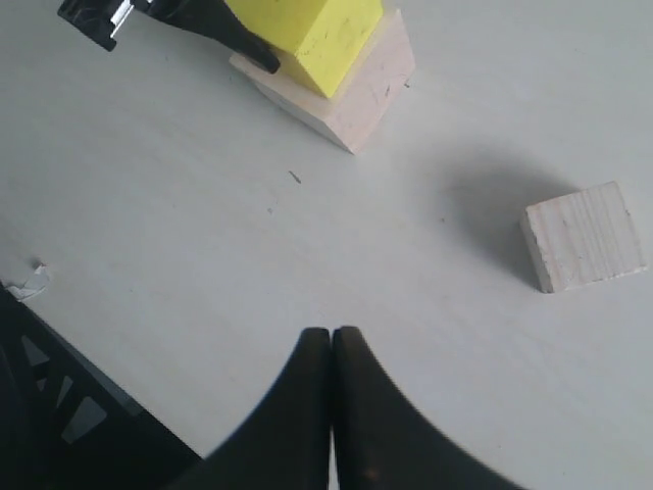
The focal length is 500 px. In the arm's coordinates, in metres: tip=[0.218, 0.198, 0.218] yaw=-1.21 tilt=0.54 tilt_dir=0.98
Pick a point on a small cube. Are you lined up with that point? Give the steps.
Small cube: at (582, 234)
Spot straight below the gripper: (433, 300)
Offset right in the image ≈ 0.085 m
Offset up in the image ≈ 0.043 m
Image right, in the arm's axes = (cos(yaw), sin(yaw)) = (cos(-1.21), sin(-1.21)) = (0.353, -0.936)
Image up, in the arm's axes = (-sin(yaw), cos(yaw)) = (0.936, 0.353)
Move = offset right · image right + offset up · image up = 0.085 · (0.353, -0.936) + 0.043 · (0.936, 0.353) = (0.070, -0.064) m
New position = tip + move = (0.218, 0.198) + (0.070, -0.064) = (0.288, 0.134) m
Length of the move = √(0.070² + (-0.064)²) = 0.095 m
Lined up (within 0.02 m)? 0.095 ≥ 0.02, so no
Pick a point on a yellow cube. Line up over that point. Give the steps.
Yellow cube: at (318, 36)
Spot straight below the gripper: (433, 300)
Offset right in the image ≈ -0.045 m
Offset up in the image ≈ 0.138 m
Image right, in the arm's axes = (cos(yaw), sin(yaw)) = (cos(-1.21), sin(-1.21)) = (0.353, -0.936)
Image up, in the arm's axes = (-sin(yaw), cos(yaw)) = (0.936, 0.353)
Move = offset right · image right + offset up · image up = -0.045 · (0.353, -0.936) + 0.138 · (0.936, 0.353) = (0.113, 0.091) m
New position = tip + move = (0.218, 0.198) + (0.113, 0.091) = (0.331, 0.289) m
Length of the move = √(0.113² + 0.091²) = 0.145 m
Already lined up (within 0.02 m)? 0.145 ≥ 0.02, so no
